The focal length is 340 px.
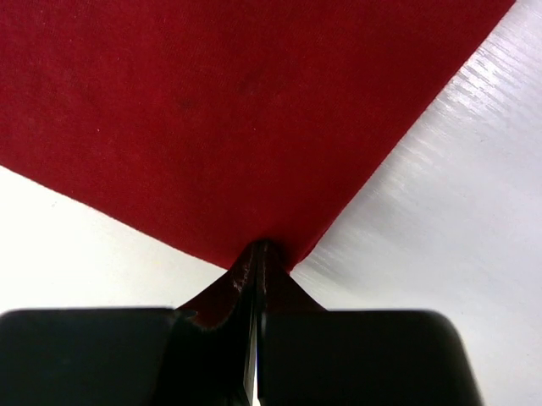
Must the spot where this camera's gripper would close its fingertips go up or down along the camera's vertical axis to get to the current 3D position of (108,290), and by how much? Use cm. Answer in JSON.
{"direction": "down", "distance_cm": 3.3}

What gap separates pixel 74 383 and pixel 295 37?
0.334 ft

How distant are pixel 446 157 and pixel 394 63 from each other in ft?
0.128

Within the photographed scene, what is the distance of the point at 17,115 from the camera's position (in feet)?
0.451

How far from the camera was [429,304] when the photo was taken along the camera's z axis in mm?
151

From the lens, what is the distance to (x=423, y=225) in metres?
0.132

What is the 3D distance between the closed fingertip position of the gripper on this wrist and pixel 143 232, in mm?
59

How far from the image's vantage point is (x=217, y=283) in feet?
0.318

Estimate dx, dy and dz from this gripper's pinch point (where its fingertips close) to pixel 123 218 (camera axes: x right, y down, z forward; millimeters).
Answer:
(-66, -13, 10)

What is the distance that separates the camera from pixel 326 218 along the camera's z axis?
0.134 m

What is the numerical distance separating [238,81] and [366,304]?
116 millimetres

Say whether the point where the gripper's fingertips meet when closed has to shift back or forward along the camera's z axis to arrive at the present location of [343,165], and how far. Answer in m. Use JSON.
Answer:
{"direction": "back", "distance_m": 0.027}

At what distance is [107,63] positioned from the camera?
0.118 metres

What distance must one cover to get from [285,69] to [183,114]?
4.2 centimetres

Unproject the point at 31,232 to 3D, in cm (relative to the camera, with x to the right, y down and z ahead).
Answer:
(-14.1, 1.6, 19.3)

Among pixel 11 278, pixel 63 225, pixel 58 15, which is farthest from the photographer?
pixel 11 278

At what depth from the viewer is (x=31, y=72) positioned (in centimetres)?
12.6

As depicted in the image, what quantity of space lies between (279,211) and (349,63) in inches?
2.38

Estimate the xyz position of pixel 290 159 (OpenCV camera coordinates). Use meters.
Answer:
(0.007, -0.017, 0.124)

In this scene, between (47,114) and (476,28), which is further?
(47,114)

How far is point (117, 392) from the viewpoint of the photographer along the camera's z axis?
0.029m

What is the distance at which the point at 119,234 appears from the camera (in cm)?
17.6

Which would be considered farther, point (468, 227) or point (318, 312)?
point (468, 227)

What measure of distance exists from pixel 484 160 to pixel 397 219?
37mm

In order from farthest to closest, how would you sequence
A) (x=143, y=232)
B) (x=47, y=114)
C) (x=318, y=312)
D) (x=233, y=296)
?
(x=143, y=232), (x=47, y=114), (x=233, y=296), (x=318, y=312)

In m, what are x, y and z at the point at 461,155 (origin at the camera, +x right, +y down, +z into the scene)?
(0.066, -0.017, 0.115)

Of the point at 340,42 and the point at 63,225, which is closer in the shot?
the point at 340,42
